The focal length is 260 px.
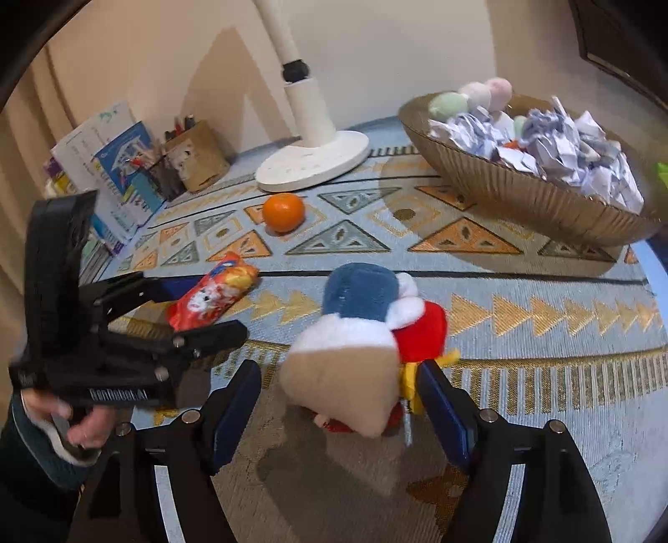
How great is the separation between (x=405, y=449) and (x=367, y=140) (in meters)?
0.344

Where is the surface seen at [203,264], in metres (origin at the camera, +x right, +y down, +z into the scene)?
(-0.148, -0.029, 0.265)

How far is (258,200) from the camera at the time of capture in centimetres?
31.4

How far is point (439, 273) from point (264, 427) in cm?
15.4

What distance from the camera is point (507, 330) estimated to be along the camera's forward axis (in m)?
0.129

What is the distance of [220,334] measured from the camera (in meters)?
0.165

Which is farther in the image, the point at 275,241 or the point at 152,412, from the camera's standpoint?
the point at 275,241

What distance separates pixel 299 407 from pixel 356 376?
0.055m

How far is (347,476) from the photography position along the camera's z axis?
111mm

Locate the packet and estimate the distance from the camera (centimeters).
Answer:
(213, 293), 19.4 centimeters

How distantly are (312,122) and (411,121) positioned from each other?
153 mm

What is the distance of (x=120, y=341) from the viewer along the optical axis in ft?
0.398

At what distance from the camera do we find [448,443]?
2.75 inches

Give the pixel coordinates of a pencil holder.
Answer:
(195, 155)

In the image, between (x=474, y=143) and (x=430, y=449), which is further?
(x=474, y=143)

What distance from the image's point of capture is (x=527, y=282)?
5.54 inches

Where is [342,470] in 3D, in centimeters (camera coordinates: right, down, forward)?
(0.5, 9.8, 11.4)

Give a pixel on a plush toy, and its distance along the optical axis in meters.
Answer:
[355,317], 0.128 meters

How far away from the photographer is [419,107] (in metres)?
0.215

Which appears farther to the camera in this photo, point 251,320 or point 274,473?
point 251,320
